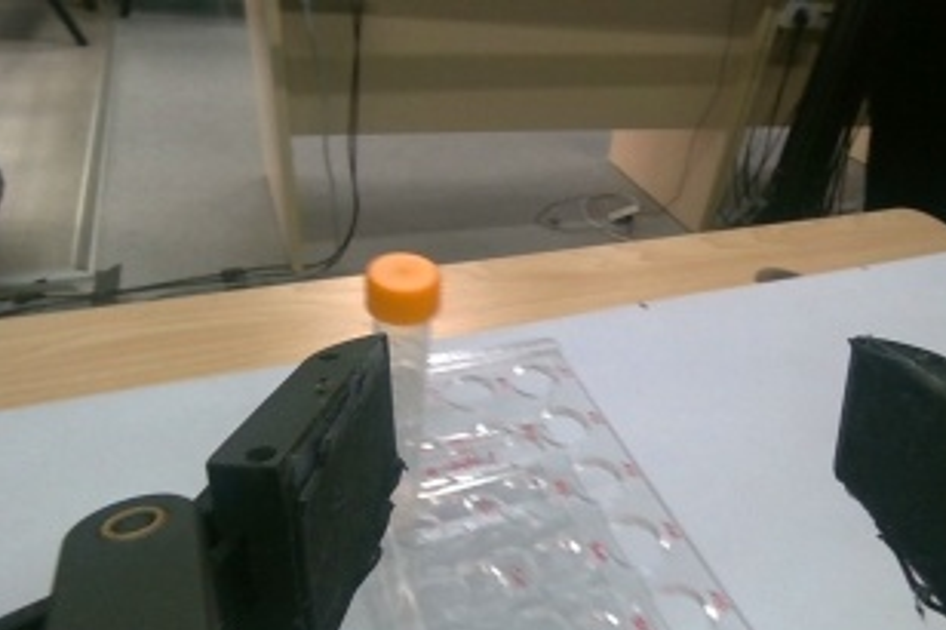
Width across the orange cap at pixel (403, 278), please. Tell me briefly. -> Something like 0.019 metres.
